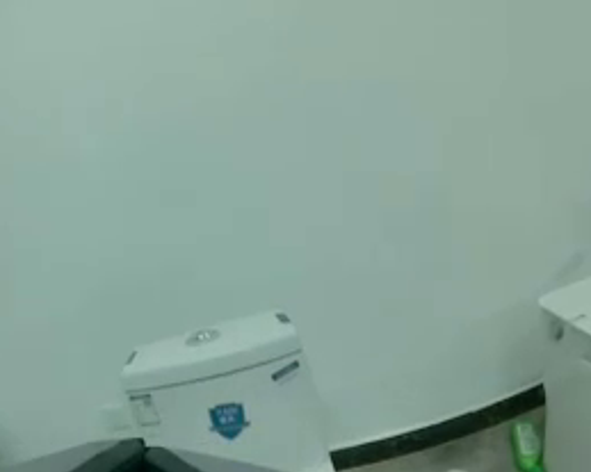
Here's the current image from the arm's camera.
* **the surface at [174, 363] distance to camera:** 54.4cm.
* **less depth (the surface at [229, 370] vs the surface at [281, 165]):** The surface at [229, 370].
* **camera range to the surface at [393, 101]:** 99.5cm.
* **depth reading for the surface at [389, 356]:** 104.5cm.
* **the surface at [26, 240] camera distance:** 82.7cm.
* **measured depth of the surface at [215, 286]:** 94.4cm.
